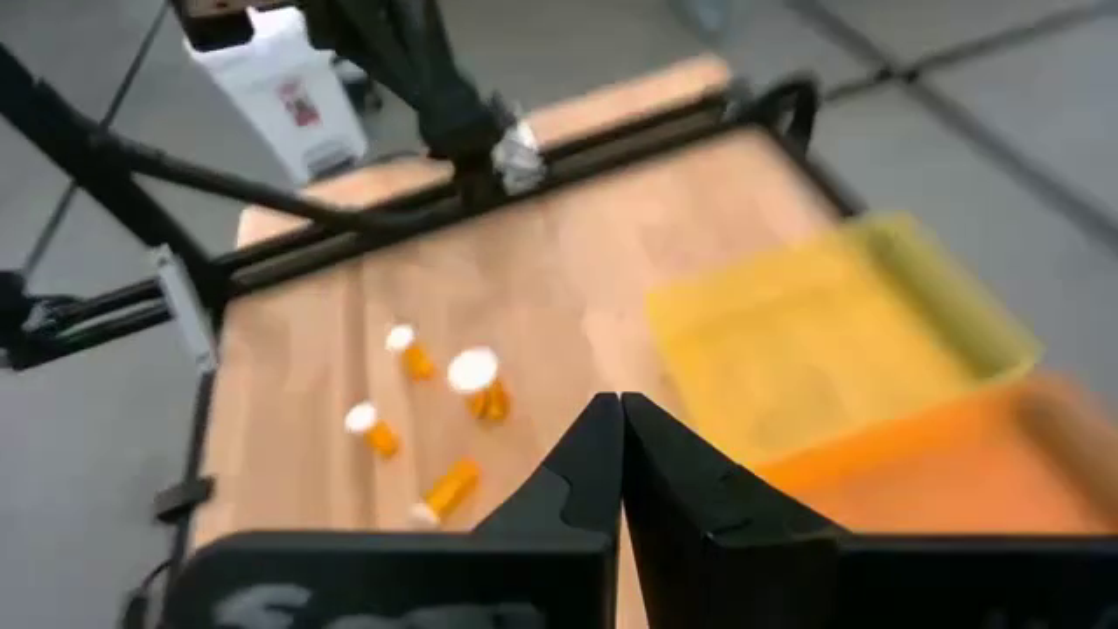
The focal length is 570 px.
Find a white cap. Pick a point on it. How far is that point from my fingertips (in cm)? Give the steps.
Where the fingertips would meet: pixel (616, 414), depth ~ 10.9 cm
White cap: pixel (472, 374), depth ~ 49.9 cm
Forward = object depth - fingertip depth = 49.9 - 10.9 = 39.0 cm
Right of the fingertips ~ -8.9 cm
Down from the fingertips ~ 3.2 cm
Distance = sqrt(forward**2 + right**2 + down**2) = sqrt(39.0**2 + (-8.9)**2 + 3.2**2) = 40.1 cm
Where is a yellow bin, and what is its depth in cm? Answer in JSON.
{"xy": [841, 332], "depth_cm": 52.6}
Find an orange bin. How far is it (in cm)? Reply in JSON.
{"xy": [996, 463], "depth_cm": 43.0}
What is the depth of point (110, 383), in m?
1.85
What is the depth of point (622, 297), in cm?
60.2
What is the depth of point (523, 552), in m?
0.03
